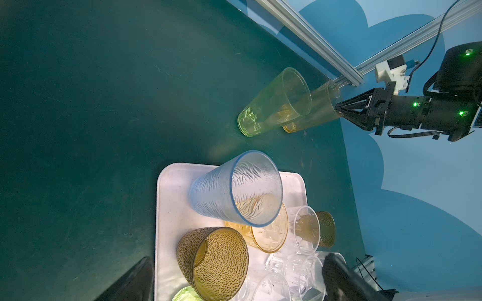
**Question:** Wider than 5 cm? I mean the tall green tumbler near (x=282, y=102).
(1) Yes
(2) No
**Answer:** 1

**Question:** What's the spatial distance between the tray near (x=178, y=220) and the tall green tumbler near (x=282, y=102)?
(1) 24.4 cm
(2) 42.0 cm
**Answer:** 1

